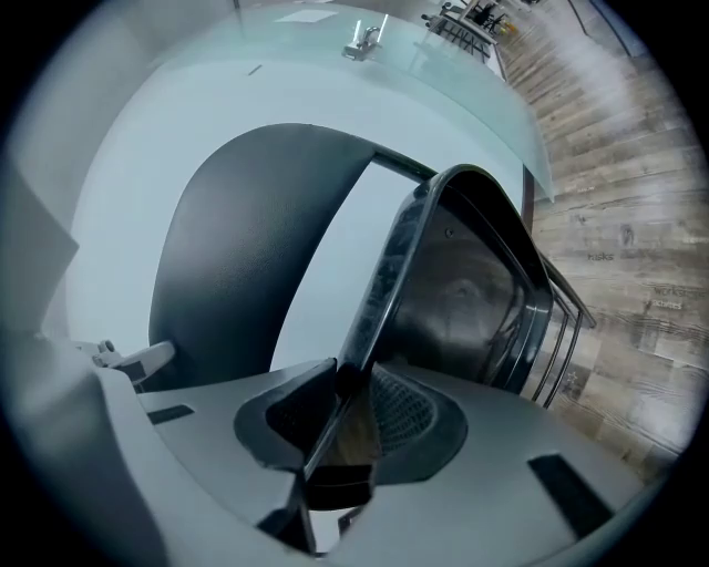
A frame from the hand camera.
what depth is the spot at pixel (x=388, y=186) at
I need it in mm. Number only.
447
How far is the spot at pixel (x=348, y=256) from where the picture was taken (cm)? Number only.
44
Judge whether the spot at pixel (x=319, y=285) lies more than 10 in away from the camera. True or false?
true
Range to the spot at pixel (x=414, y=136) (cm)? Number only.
45
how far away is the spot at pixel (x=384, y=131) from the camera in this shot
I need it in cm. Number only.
43
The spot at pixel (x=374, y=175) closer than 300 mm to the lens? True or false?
false
